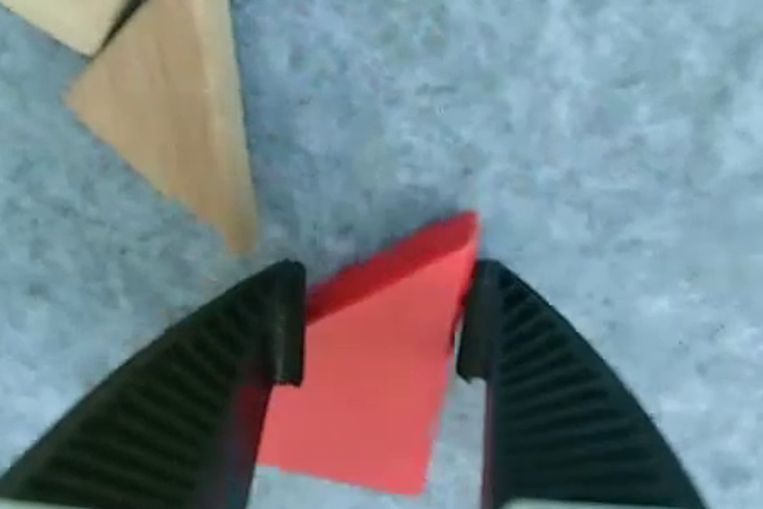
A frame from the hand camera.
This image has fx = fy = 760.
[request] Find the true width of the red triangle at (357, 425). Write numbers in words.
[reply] two centimetres
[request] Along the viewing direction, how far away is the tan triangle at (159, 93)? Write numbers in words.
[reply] ten centimetres
